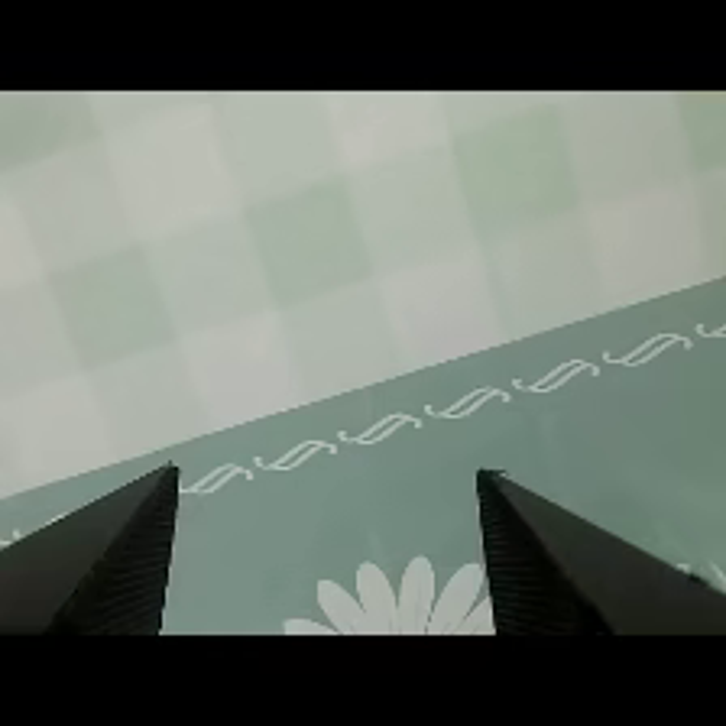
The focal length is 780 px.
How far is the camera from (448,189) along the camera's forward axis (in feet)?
0.936

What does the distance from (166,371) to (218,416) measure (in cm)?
2.7

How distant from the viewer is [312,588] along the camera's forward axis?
32.5 cm

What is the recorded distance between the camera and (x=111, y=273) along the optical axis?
29.6cm

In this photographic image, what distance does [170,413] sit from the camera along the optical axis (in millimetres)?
309

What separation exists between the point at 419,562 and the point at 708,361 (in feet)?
0.453

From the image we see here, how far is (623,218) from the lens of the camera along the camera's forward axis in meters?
0.286

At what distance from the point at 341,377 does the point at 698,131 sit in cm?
15.7

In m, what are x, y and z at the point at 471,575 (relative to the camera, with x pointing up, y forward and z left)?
(-0.083, 0.322, -0.055)

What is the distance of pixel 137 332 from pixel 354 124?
0.113m

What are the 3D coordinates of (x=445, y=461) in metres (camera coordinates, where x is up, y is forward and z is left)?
(-0.035, 0.310, -0.043)

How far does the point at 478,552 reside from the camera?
320mm

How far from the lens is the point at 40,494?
319 millimetres

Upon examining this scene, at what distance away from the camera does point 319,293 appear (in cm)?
29.6

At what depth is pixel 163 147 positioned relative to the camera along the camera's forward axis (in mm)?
284

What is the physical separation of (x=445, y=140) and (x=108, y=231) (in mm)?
129

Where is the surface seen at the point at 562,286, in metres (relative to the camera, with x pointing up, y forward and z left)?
(0.033, 0.293, -0.084)

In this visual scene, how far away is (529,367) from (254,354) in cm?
10.7
